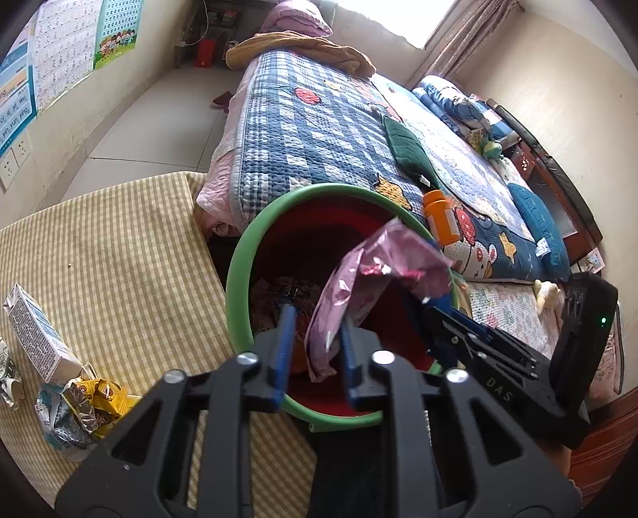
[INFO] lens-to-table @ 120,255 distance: 8.8 in
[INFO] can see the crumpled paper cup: no
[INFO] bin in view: yes
